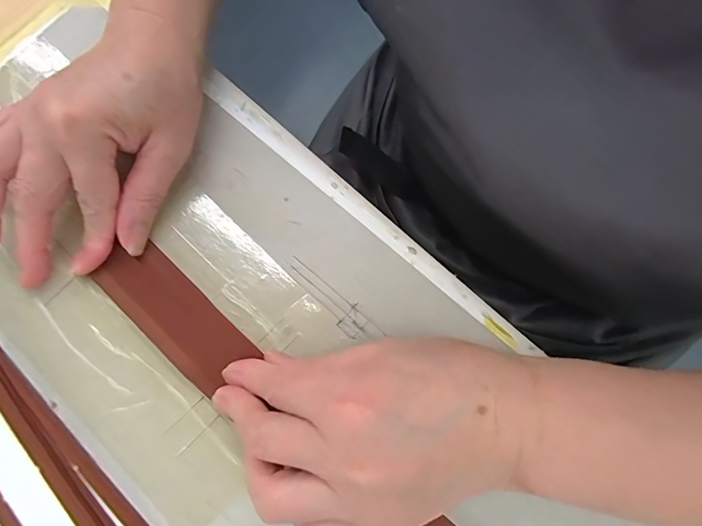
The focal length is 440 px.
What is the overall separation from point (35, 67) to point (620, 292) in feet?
1.226

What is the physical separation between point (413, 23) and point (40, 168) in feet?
0.644

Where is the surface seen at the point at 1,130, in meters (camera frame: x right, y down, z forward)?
(-0.179, -0.068, 0.214)

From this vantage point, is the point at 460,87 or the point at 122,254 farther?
the point at 122,254

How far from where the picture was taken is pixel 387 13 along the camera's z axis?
0.222 metres

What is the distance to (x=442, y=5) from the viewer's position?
0.200 meters

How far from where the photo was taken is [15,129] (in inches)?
8.34

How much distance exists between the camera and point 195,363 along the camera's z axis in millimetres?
232

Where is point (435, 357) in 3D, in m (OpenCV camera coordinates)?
(0.035, 0.040, 0.189)

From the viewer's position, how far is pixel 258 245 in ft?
0.814

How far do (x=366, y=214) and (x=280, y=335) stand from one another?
0.275ft

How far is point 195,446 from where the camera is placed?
8.83 inches

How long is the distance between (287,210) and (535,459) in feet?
0.556

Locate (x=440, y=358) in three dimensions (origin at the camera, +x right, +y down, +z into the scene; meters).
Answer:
(0.037, 0.040, 0.189)

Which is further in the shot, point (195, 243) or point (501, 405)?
point (195, 243)

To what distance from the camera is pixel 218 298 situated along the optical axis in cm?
24.2

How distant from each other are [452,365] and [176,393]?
0.144 meters

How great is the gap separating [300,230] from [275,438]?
0.373ft

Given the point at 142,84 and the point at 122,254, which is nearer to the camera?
the point at 142,84

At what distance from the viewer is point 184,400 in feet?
0.753

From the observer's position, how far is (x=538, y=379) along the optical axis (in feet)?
0.618
